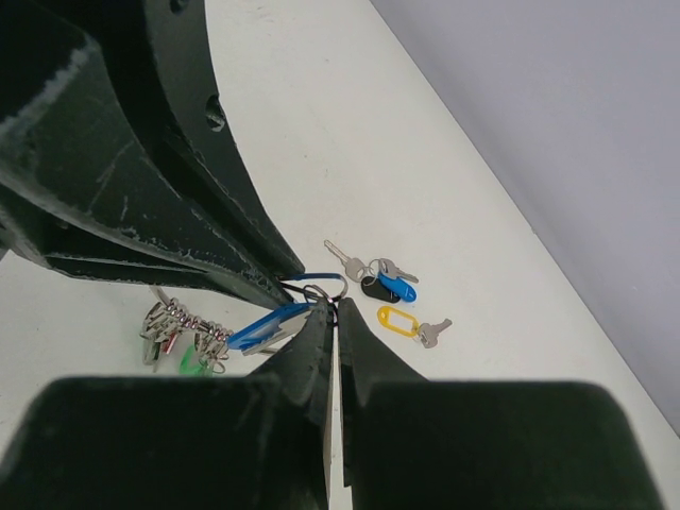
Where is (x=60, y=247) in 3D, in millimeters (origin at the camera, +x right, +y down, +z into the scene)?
(-77, -3, 112)

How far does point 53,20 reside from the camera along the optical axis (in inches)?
2.15

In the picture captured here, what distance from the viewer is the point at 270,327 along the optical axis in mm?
163

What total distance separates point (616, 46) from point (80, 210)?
2.010 ft

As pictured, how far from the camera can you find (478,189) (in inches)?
23.11

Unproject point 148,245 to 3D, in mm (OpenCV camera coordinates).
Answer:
(-43, -3, 92)

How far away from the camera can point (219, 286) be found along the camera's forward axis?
0.150 meters

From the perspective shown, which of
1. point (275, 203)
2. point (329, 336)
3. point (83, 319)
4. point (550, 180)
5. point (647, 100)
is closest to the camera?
point (329, 336)

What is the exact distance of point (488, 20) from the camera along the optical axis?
56.8 cm

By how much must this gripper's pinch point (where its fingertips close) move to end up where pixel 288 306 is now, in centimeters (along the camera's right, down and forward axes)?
(-1.9, 0.1, 0.7)

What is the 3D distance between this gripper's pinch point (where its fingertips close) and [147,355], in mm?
199

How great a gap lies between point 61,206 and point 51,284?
0.847 feet

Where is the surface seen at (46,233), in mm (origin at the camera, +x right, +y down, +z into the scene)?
(-74, -6, 102)

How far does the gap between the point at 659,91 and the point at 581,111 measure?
0.082 m

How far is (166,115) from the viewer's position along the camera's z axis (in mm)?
87

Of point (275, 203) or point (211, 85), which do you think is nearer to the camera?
point (211, 85)

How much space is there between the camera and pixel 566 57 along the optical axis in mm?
527

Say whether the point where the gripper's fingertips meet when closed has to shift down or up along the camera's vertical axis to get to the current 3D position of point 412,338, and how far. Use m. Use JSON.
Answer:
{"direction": "down", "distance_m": 0.063}

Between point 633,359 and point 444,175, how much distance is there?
0.411m

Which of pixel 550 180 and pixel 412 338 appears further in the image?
pixel 550 180

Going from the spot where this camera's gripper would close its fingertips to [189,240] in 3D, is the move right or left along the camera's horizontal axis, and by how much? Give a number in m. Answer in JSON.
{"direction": "left", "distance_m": 0.037}

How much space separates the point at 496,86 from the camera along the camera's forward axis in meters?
0.598

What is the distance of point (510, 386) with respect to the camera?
0.035m

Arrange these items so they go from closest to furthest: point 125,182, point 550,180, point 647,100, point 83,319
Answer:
1. point 125,182
2. point 83,319
3. point 647,100
4. point 550,180

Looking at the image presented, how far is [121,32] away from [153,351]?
10.30 inches

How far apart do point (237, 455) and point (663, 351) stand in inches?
29.54

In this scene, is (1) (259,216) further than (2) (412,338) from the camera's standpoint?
No
